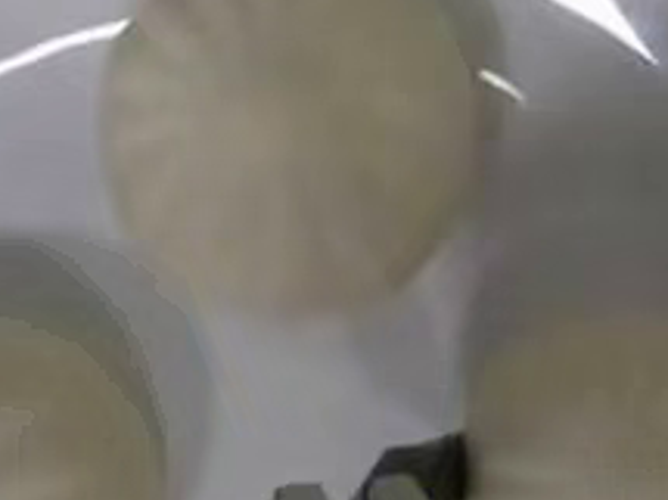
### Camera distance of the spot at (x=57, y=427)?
around 262 millimeters

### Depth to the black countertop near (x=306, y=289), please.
not found

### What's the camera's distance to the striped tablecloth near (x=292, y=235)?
not in view

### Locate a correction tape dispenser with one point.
no correction tape dispenser in view

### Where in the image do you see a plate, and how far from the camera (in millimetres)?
(x=616, y=17), 224 millimeters

